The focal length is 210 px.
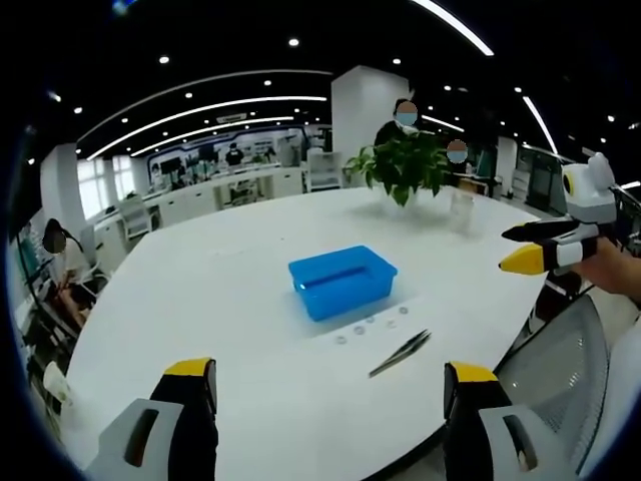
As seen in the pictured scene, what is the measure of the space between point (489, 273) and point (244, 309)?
0.57 m

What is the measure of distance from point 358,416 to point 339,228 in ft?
1.82

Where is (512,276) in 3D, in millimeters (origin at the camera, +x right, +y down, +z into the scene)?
(475, 42, 410)

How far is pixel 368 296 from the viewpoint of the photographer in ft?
1.17

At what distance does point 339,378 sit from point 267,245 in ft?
1.45

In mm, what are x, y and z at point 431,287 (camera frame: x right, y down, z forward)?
(202, 55, 399)

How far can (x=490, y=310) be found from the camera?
0.32 metres

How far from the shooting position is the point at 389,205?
2.972 feet

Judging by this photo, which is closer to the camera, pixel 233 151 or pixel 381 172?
pixel 381 172

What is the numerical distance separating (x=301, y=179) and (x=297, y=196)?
5.664ft

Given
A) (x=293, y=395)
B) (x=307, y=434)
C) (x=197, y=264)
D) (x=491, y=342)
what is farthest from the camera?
(x=197, y=264)

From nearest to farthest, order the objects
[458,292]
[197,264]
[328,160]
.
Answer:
[458,292] < [197,264] < [328,160]

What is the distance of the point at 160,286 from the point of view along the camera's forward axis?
0.41 metres

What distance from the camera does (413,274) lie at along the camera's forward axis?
0.44m

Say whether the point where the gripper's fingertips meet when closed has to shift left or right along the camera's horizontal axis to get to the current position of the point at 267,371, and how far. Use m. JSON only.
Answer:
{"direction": "left", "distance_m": 0.092}

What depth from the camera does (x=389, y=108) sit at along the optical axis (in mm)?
2586

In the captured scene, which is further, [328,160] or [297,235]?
[328,160]

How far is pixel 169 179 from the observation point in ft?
12.36

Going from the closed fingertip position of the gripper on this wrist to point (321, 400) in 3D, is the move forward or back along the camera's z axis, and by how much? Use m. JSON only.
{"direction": "forward", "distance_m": 0.099}

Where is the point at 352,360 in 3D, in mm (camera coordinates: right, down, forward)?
(26, 137, 267)

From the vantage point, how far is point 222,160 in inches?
167.18

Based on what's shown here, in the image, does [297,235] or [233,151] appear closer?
[297,235]

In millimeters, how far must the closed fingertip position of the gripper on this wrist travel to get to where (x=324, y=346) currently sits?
187

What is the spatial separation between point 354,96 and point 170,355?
11.871 ft

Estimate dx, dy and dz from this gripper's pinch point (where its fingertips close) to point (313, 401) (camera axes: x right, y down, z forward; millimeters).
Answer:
(-26, 112, 98)

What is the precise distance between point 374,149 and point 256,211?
56.9cm

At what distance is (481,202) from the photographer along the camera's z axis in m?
1.10
